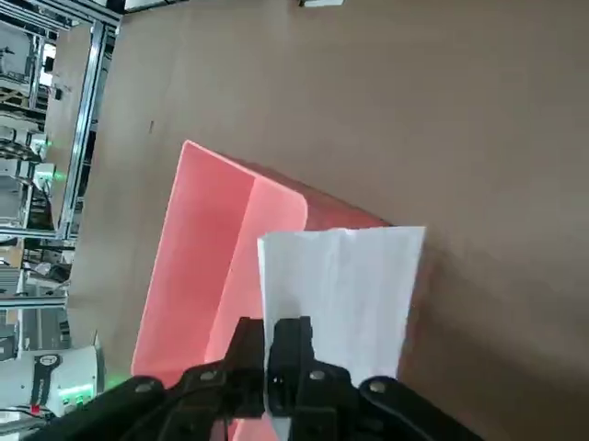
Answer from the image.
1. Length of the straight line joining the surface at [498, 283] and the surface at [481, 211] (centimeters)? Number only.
5.0
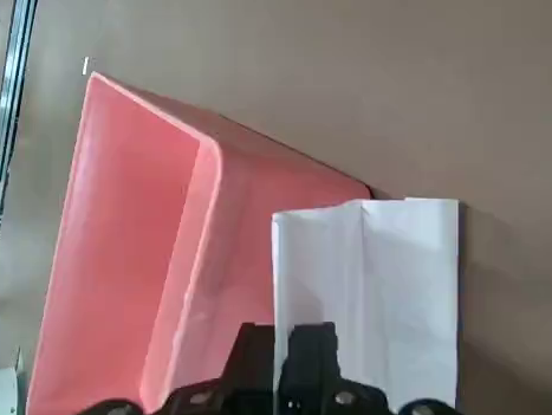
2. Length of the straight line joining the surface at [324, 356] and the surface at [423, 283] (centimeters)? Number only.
9.4
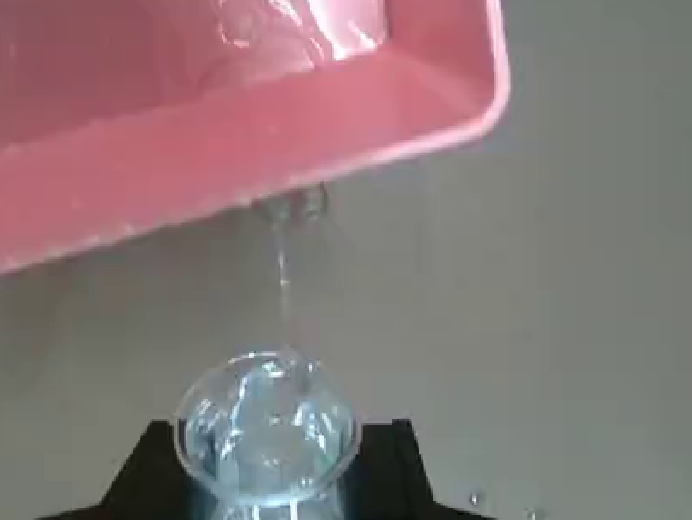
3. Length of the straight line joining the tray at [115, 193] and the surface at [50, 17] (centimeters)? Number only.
9.3
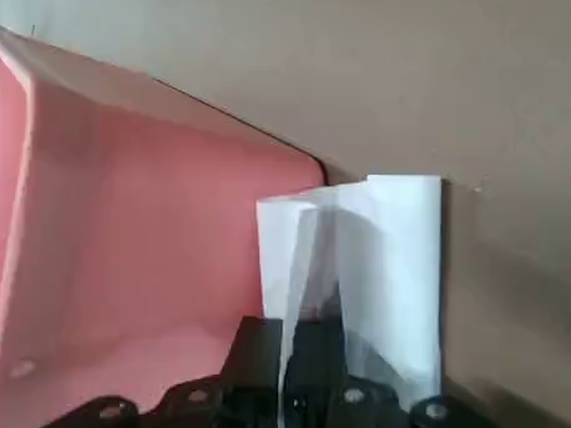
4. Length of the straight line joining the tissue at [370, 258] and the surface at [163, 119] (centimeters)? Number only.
7.9
